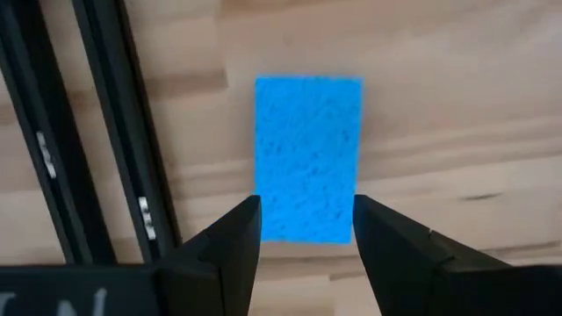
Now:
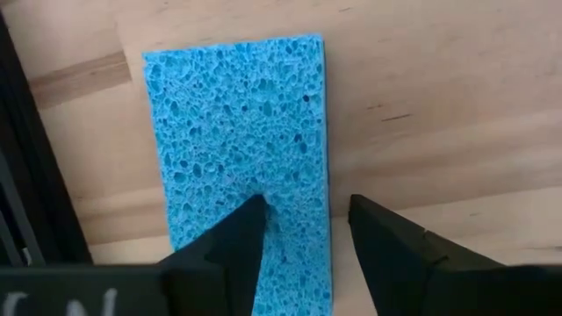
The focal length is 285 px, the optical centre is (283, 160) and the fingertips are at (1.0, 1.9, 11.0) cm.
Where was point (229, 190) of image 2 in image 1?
[298, 168]
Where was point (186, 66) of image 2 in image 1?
[281, 88]
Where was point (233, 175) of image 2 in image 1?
[302, 158]
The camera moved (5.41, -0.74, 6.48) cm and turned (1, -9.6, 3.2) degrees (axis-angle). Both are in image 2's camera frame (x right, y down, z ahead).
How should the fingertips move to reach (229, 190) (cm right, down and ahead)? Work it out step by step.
Same point in image 1: (298, 168)
Lens distortion: small
Without the rotation = (298, 168) rotated by (-1, 9.6, -3.2) degrees = (347, 171)
Disparity in x = 347 - 229 = 118 px
Pixels from centre = 347 - 283 = 64 px
Depth = (focal length * move right - pixels from centre * move ahead) / disparity = (285 * 5.41 - 64 * 6.48) / 118 = (1541.85 - 414.72) / 118 = 1127.13 / 118 = 9.6 cm
Right of the camera = (x - centre x) * depth / focal length = (229 - 283) * 9.6 / 285 = -1.8 cm
Down from the camera = (y - centre y) * depth / focal length = (190 - 160) * 9.6 / 285 = 1.0 cm
Offset = (right, down, depth) - fingertips = (-1.8, 1.0, 9.6) - (1.0, 1.9, 11.0) = (-2.8, -0.9, -1.4) cm
Would closing now pinch that exact spot? maybe
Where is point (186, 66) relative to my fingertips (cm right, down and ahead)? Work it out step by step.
Same point in image 1: (281, 88)
Lens distortion: small
Without the rotation = (281, 88) rotated by (-1, 9.6, -3.2) degrees = (325, 91)
Disparity in x = 325 - 186 = 139 px
Pixels from centre = 325 - 283 = 42 px
Depth = (focal length * move right - pixels from centre * move ahead) / disparity = (285 * 5.41 - 42 * 6.48) / 139 = (1541.85 - 272.16) / 139 = 1269.69 / 139 = 9.1 cm
Right of the camera = (x - centre x) * depth / focal length = (186 - 283) * 9.1 / 285 = -3.1 cm
Down from the camera = (y - centre y) * depth / focal length = (66 - 160) * 9.1 / 285 = -3.0 cm
Offset = (right, down, depth) - fingertips = (-3.1, -3.0, 9.1) - (1.0, 1.9, 11.0) = (-4.1, -4.9, -1.9) cm
Would closing now pinch that exact spot? no
